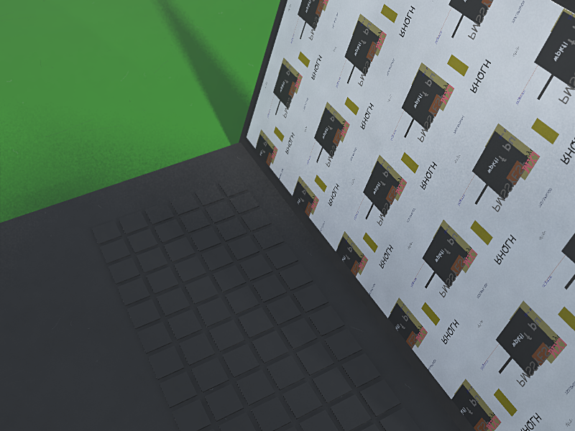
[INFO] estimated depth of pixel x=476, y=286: 31 centimetres
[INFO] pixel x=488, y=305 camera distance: 30 centimetres
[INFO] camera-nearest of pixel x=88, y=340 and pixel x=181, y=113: pixel x=88, y=340
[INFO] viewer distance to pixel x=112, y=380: 34 centimetres
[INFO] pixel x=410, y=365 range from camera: 35 centimetres
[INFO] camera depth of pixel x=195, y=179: 46 centimetres
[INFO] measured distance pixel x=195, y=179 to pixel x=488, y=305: 24 centimetres
